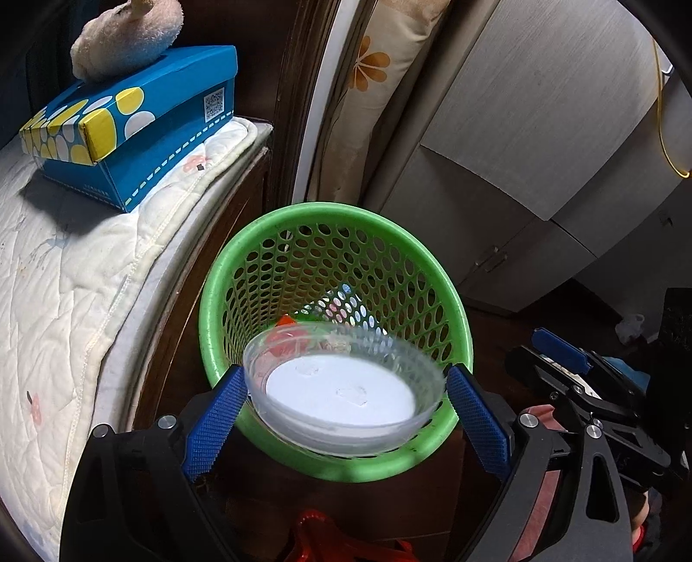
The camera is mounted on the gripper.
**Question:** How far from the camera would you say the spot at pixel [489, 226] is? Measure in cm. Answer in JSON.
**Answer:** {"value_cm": 58.3}

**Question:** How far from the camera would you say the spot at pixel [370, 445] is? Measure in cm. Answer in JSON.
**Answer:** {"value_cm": 10.0}

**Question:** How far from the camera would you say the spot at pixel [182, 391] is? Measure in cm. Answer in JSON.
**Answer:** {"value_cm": 21.1}

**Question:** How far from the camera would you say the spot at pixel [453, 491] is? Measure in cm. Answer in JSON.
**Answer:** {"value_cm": 62.6}

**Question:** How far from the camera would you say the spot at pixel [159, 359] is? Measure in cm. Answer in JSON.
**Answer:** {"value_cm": 15.7}

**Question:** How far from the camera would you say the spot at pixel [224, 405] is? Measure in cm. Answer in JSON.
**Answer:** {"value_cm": 8.8}

